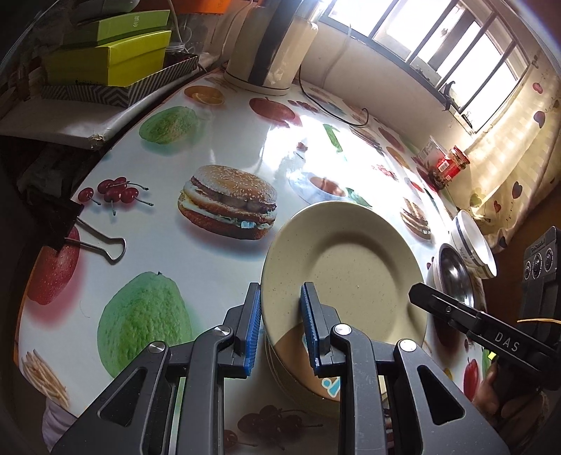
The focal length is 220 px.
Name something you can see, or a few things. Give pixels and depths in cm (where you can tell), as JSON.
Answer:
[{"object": "steel bowl", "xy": [454, 273], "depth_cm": 26.4}, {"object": "table", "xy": [168, 245], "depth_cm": 15.8}, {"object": "plate", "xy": [344, 269], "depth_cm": 14.8}, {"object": "white bowl", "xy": [473, 241]}]

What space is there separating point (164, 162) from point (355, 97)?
60.4 centimetres

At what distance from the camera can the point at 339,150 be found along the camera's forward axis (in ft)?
1.09

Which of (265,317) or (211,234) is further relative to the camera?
(211,234)

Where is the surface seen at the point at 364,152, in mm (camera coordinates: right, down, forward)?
(164, -159, 369)

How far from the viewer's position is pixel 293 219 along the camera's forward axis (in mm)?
140

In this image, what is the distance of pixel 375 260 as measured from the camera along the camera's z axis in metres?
0.16

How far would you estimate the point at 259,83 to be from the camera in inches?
13.05

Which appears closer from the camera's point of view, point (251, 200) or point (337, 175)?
point (251, 200)

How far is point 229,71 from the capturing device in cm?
32.8

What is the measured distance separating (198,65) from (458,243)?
64.5 centimetres

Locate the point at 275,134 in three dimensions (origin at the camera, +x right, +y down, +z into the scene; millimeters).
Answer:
(-5, -143, 285)

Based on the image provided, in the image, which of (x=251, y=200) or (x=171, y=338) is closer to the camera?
(x=171, y=338)

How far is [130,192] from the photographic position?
0.16 m

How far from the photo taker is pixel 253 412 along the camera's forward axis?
11.6cm

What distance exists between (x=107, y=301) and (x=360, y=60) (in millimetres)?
734

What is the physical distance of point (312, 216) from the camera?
148mm

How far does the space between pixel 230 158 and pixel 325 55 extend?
1.663 feet
